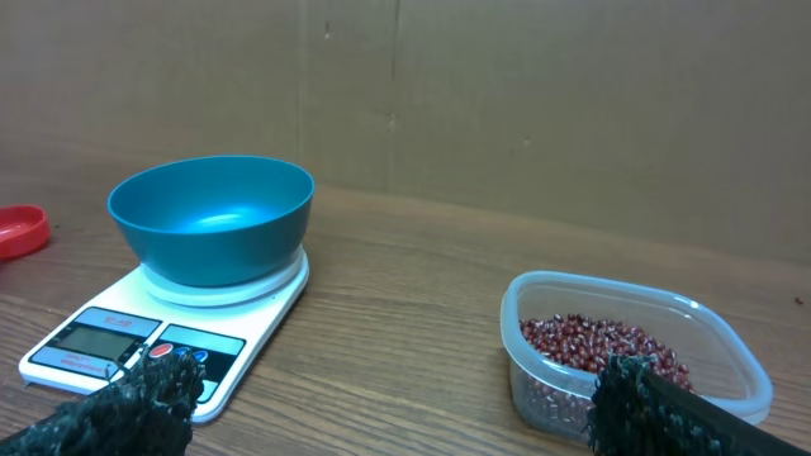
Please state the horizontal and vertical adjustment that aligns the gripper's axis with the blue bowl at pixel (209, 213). Left 203 millimeters, then down 95 millimeters
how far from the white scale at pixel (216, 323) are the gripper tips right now Around 278 millimeters
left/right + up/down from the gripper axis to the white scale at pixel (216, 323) Left 149 millimeters, then down 135 millimeters
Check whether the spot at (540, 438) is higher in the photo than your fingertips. No
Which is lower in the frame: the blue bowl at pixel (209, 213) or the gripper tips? The gripper tips
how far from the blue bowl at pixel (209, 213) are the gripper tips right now Around 392 millimeters
